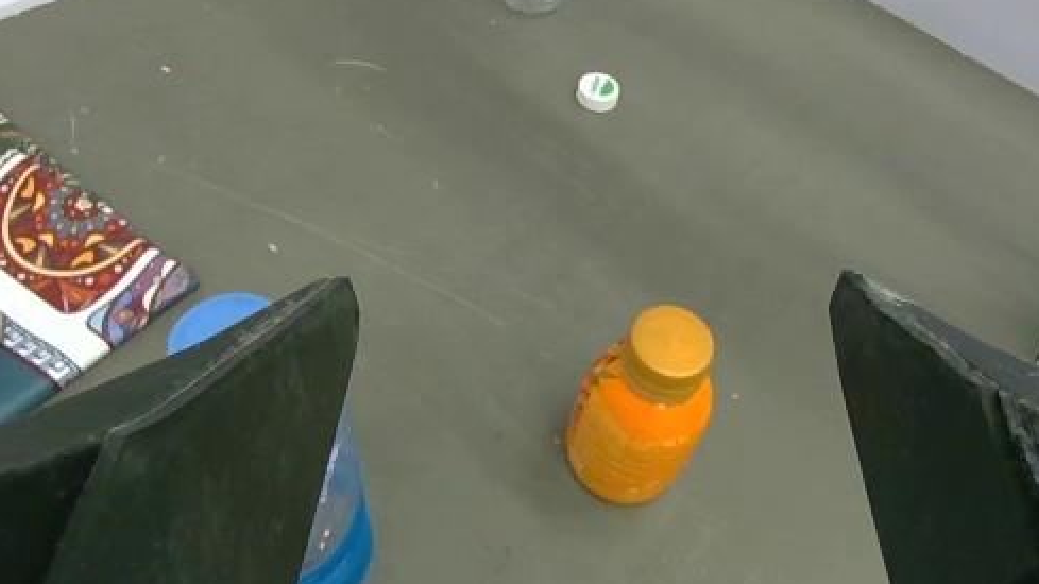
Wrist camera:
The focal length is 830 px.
If objects in the photo were listed from top to bottom, which of the white cap @ (x=600, y=92) or the orange bottle @ (x=642, y=413) would come earlier?
the white cap
If the camera may only move in a straight line, which of the white cap @ (x=600, y=92) or the orange bottle @ (x=642, y=413) is the shorter trip to bump?
the orange bottle
